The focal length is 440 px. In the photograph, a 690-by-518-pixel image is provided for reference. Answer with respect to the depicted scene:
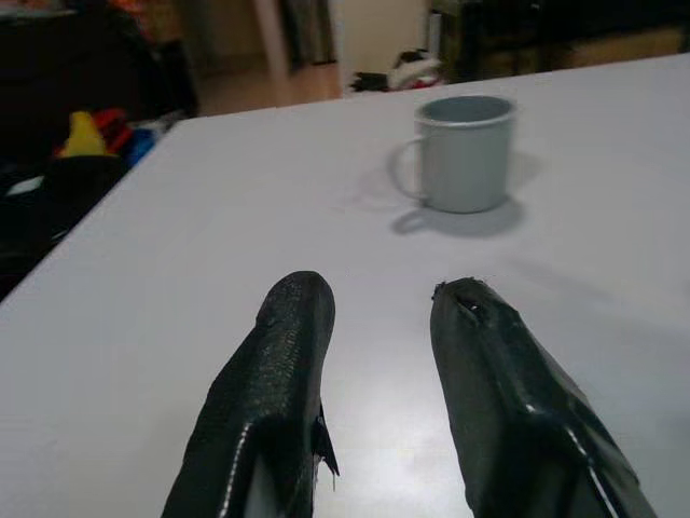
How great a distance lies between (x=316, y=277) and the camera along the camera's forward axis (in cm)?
9.0

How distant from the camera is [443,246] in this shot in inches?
13.12

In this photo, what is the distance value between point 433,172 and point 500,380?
30.9 cm

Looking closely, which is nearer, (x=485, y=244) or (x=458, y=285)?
(x=458, y=285)

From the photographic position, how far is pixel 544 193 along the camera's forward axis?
1.240 feet

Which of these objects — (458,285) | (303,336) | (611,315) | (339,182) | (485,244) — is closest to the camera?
(303,336)

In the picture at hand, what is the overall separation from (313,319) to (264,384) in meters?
0.016

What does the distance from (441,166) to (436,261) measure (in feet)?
0.267

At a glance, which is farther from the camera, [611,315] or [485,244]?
[485,244]

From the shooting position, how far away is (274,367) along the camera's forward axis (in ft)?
0.211

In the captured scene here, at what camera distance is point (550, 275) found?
0.956ft

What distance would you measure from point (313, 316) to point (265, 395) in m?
0.019

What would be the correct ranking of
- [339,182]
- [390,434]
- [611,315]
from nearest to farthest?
[390,434]
[611,315]
[339,182]

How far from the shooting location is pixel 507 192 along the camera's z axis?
1.272ft

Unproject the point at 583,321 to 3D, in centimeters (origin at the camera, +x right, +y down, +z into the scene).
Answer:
(13.5, 3.7, 25.5)

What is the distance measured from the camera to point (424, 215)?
373 mm

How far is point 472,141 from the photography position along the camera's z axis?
332mm

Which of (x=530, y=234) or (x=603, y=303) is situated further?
(x=530, y=234)

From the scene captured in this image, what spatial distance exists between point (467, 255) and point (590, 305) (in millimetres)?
87

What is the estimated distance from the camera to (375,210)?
38.8 centimetres

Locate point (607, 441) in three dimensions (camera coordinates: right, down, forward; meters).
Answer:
(0.035, 0.025, 0.060)

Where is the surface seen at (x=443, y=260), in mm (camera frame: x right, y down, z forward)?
(67, 3, 319)
